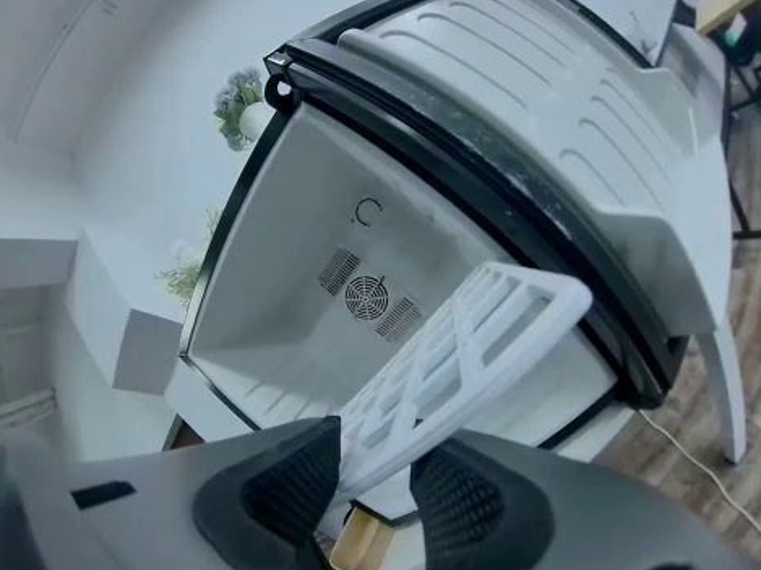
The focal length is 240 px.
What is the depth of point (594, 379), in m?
0.185
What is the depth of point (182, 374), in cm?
73.3
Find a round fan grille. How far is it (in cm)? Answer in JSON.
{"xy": [365, 296], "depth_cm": 43.2}
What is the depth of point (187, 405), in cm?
75.3
